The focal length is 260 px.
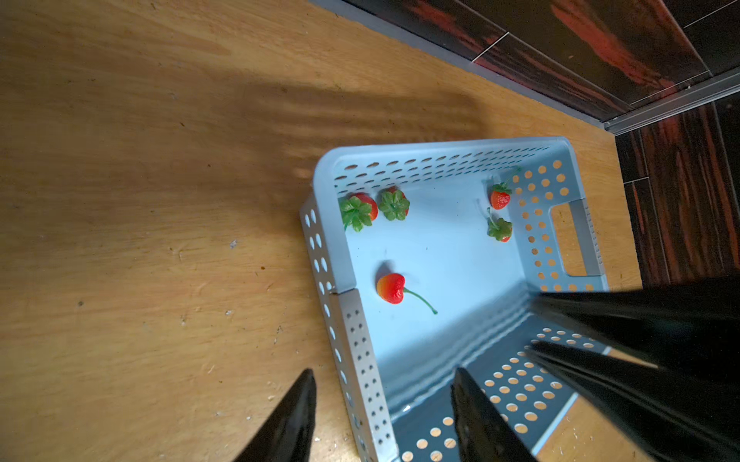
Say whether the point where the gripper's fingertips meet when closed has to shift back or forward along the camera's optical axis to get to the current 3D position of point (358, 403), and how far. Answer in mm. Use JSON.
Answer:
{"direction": "forward", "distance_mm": 37}

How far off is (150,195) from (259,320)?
99mm

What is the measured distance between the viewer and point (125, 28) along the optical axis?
0.16 meters

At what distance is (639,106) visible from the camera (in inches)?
23.93

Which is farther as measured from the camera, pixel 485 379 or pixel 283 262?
pixel 485 379

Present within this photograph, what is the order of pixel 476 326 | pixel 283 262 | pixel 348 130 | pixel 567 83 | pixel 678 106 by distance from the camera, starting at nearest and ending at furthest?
pixel 283 262
pixel 348 130
pixel 476 326
pixel 567 83
pixel 678 106

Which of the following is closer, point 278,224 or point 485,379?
point 278,224

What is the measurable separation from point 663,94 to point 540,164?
1.809ft

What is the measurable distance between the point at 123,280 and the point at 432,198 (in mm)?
250

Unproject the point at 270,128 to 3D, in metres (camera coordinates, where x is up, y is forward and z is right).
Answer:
(0.076, 0.202, -0.081)

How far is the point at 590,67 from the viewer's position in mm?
432

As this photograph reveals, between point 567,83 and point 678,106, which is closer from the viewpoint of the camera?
point 567,83

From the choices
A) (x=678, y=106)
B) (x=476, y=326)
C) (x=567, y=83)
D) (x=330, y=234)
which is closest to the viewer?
(x=330, y=234)

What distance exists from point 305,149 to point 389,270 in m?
0.12

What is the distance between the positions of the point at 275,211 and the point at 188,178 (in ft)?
0.19

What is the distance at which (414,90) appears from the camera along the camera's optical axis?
293 mm

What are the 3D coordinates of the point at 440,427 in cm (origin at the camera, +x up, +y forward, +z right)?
(-5.3, 7.5, 1.9)

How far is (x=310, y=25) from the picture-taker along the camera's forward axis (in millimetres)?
234

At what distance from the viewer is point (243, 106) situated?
0.19m

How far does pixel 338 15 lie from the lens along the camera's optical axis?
9.94 inches

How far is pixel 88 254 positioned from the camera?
140 millimetres

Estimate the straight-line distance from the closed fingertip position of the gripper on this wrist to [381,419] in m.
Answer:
0.05

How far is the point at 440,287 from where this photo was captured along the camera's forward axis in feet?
0.88

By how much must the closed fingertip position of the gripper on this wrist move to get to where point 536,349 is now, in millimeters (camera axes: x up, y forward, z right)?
(-8, 43, 86)

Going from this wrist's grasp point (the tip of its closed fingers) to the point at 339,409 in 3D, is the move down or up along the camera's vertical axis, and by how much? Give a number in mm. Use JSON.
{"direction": "down", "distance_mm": 77}

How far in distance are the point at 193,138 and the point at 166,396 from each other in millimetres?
150

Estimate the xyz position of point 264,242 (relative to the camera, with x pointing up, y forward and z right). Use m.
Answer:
(-0.007, 0.187, -0.080)
